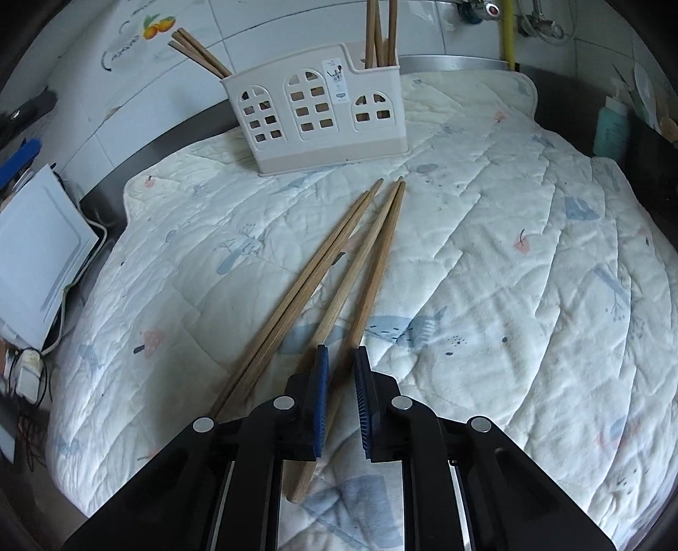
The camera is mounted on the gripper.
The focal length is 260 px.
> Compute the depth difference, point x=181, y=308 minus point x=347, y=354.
Something like 2.1 inches.
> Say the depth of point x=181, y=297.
The camera is 7.5 inches from point x=181, y=297.
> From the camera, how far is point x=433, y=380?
4.4 inches from the camera.
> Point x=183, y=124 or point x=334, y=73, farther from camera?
My answer is point x=183, y=124.
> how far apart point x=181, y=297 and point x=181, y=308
Just about 0.5 inches.
